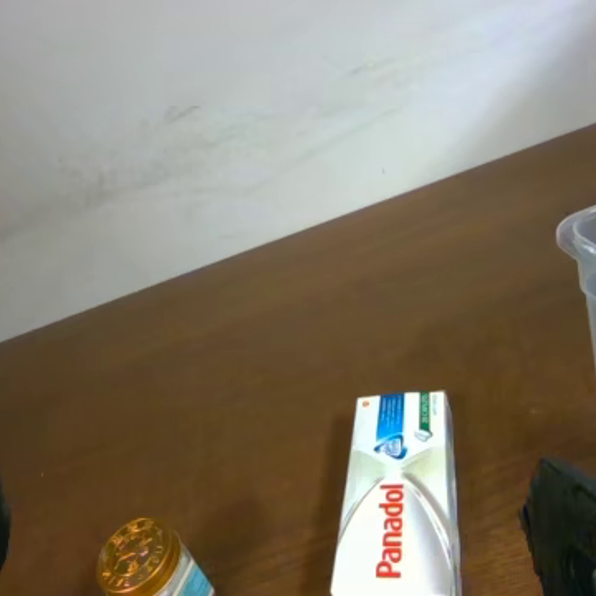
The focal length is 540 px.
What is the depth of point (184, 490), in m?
0.343
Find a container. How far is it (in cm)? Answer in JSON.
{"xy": [146, 565], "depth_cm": 22.9}
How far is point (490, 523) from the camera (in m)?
0.256
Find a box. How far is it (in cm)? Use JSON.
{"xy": [396, 543], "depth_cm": 23.4}
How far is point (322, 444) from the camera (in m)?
0.336
